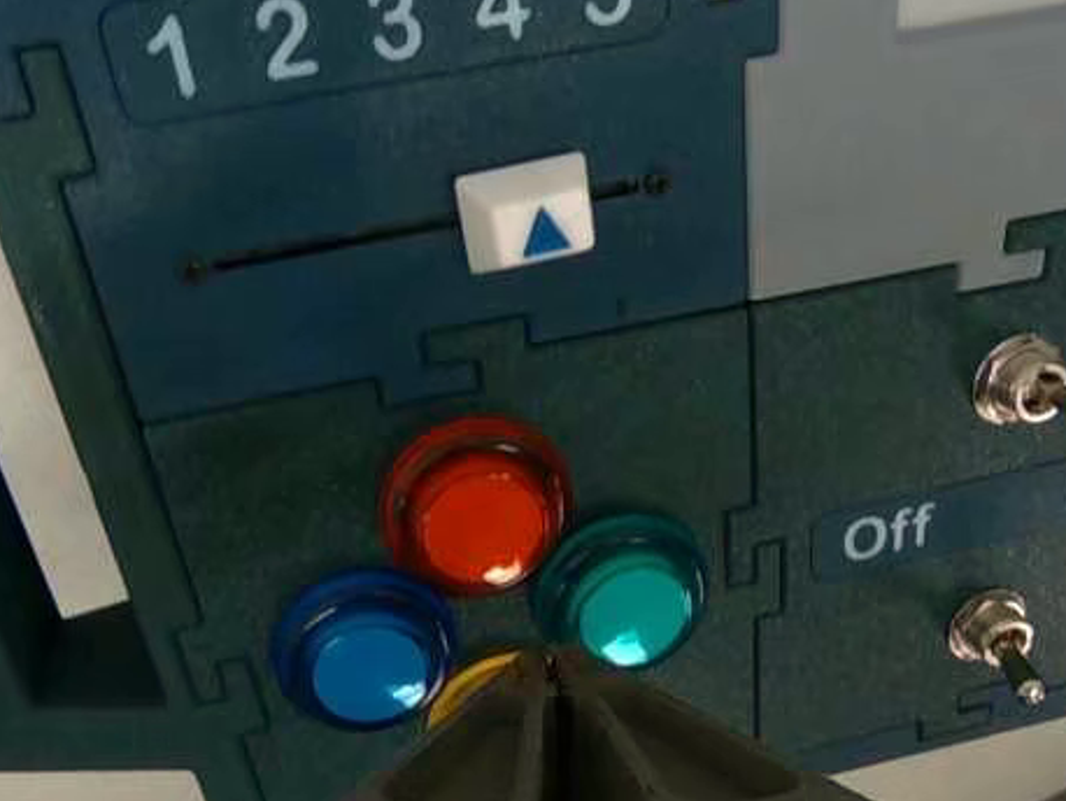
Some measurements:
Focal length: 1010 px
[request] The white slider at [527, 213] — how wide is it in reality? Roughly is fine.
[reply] 18 millimetres
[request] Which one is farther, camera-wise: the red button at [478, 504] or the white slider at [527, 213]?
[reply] The red button
